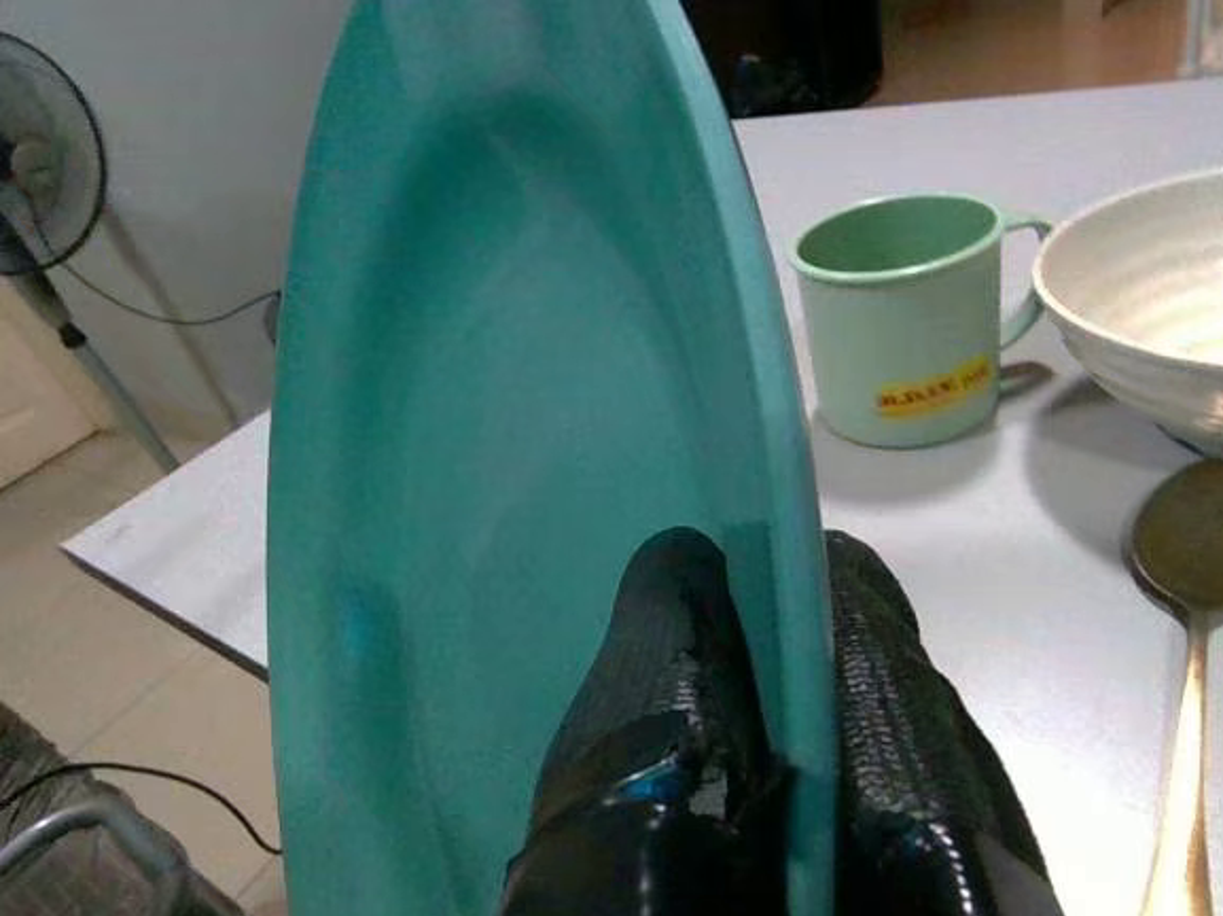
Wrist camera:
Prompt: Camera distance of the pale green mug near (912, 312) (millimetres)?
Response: 342 millimetres

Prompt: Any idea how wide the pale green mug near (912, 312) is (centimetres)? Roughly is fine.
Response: 8 centimetres

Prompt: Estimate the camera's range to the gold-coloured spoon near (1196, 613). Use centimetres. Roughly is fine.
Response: 27 centimetres

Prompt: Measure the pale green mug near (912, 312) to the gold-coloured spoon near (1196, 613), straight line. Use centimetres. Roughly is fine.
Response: 15 centimetres

